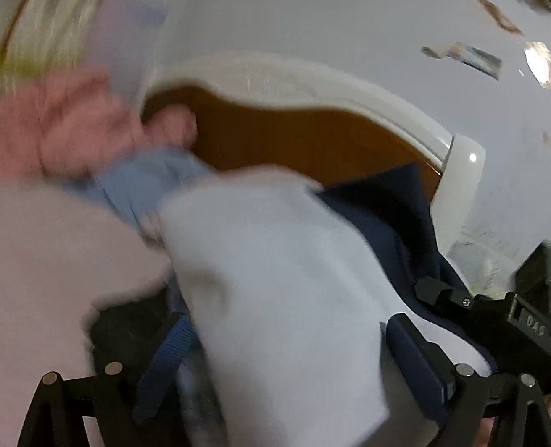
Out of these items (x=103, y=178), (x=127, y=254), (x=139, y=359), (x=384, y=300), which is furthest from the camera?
(x=103, y=178)

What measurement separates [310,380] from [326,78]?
846 mm

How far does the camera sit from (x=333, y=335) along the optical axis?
3.79 inches

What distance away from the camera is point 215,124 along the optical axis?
0.89 metres

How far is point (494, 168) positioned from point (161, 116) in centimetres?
107.3

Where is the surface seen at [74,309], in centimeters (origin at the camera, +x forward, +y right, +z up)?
(23.8, -25.6, -10.1)

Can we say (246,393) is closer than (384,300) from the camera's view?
Yes

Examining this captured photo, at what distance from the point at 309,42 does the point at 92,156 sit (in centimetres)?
79.2

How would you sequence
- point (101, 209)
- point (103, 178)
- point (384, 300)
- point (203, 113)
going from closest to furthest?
1. point (384, 300)
2. point (101, 209)
3. point (103, 178)
4. point (203, 113)

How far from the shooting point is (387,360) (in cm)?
9.0

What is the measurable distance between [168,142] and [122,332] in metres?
0.73

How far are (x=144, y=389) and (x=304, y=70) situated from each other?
0.91m

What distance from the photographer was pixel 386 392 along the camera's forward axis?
0.08m

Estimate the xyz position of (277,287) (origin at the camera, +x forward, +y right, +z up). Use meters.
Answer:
(0.112, 0.001, -0.028)

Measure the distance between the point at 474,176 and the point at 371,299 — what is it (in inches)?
25.89

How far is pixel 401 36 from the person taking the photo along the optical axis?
62.4 centimetres

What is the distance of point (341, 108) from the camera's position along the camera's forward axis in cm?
70.0

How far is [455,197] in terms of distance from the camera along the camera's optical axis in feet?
1.81

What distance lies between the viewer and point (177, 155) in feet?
2.38

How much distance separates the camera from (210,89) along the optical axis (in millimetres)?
904

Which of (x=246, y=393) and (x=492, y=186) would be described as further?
(x=492, y=186)

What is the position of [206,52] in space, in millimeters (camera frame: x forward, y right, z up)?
(954, -319, 783)
